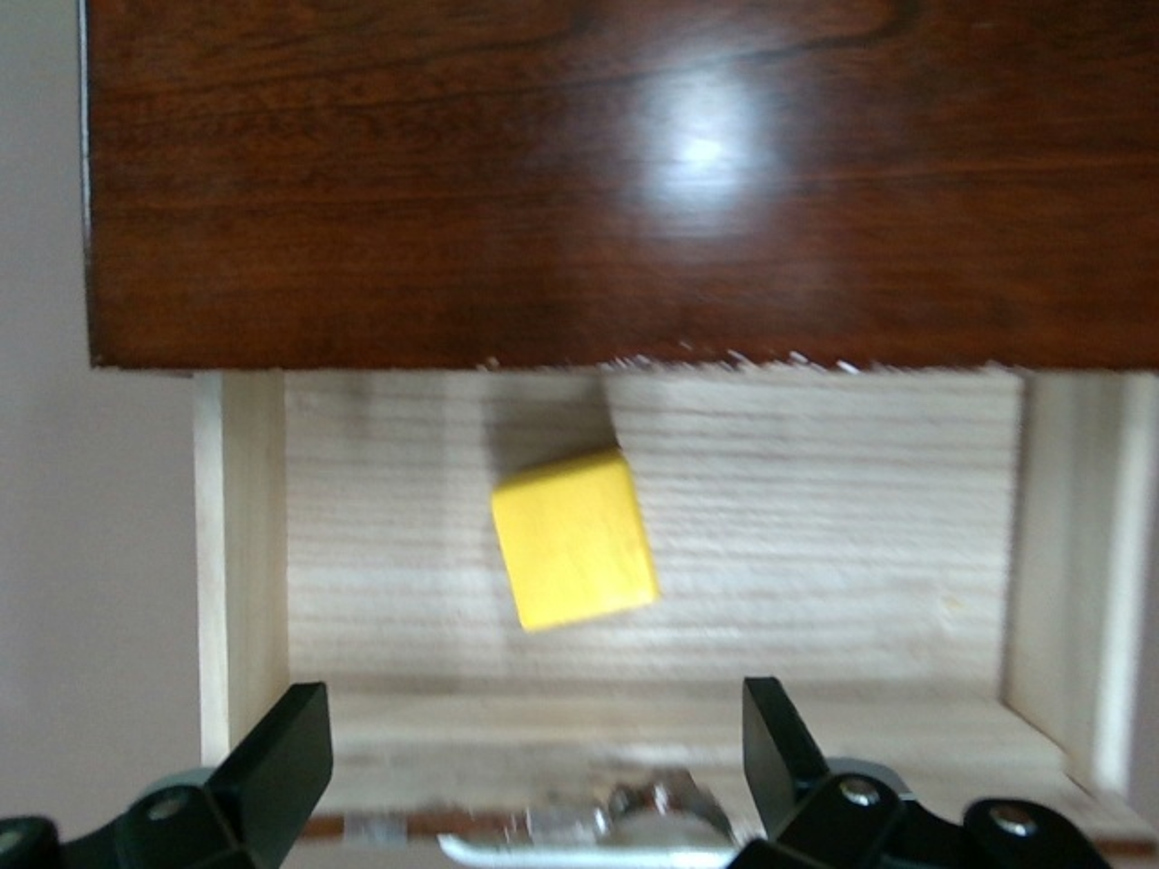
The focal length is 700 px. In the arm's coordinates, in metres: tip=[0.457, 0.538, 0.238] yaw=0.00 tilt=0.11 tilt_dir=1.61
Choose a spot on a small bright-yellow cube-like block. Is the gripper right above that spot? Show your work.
Small bright-yellow cube-like block: pixel (569, 524)
Spot straight below the gripper: (551, 611)
Gap right in the picture: about 0.007 m
Gap up in the picture: about 0.030 m
Picture right, in the arm's axes = (cos(yaw), sin(yaw)) = (cos(0.00), sin(0.00)) = (1.000, 0.000)
Picture up, in the arm's axes = (-sin(yaw), cos(yaw)) = (0.000, 1.000)
Move = gap right * picture right + gap up * picture up = 0.007 * (1.000, 0.000) + 0.030 * (0.000, 1.000) = (0.007, 0.030) m
Goal = tip + move = (0.457, 0.538) + (0.007, 0.030) = (0.464, 0.568) m
Distance to move = sqrt(0.007^2 + 0.030^2) = 0.031 m
Lined up (within 0.02 m)? 0.031 >= 0.02, so no
